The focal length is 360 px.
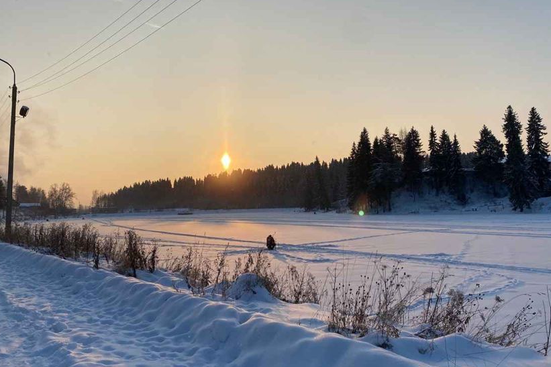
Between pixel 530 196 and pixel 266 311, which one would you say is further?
pixel 530 196

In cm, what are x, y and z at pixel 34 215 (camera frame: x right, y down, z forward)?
(-4870, 643, 7572)

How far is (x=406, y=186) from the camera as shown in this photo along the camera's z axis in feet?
203

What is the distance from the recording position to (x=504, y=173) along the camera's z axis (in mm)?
49397

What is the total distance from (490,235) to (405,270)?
13.1 meters

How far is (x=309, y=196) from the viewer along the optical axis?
78.6 metres

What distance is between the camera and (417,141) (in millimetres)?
59798

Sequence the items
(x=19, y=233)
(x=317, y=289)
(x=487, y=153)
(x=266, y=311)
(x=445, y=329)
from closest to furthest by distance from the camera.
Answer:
(x=445, y=329)
(x=266, y=311)
(x=317, y=289)
(x=19, y=233)
(x=487, y=153)

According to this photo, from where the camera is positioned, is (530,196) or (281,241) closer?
(281,241)

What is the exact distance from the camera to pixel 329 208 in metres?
74.6

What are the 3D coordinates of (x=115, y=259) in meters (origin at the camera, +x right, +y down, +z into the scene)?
(-4.78, 2.27, 11.06)

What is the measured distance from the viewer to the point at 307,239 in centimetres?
2301

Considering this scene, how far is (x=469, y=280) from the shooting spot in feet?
31.8

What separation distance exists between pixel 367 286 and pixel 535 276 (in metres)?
5.21

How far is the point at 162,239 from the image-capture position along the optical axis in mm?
25277

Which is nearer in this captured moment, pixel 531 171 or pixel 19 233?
pixel 19 233

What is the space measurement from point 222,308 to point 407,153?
5942 centimetres

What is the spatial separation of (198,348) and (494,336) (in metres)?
4.02

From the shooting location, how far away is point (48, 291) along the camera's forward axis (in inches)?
314

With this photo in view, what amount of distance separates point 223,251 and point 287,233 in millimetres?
10463

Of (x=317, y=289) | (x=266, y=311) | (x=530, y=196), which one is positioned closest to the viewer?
(x=266, y=311)

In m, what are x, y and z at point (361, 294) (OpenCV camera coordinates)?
(1.87, 2.41, 7.81)

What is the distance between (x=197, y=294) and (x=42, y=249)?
1005 cm
